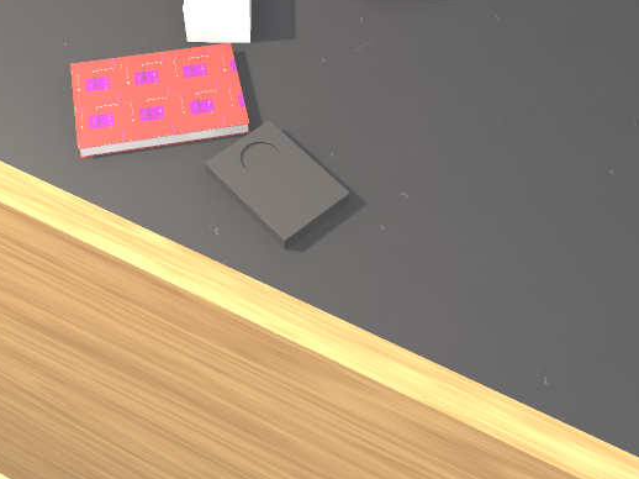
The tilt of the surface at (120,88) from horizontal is 0°.
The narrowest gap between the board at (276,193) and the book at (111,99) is 0.012 m.
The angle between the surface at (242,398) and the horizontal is 90°.
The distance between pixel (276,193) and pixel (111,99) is 0.236 m.
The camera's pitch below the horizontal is 58°.
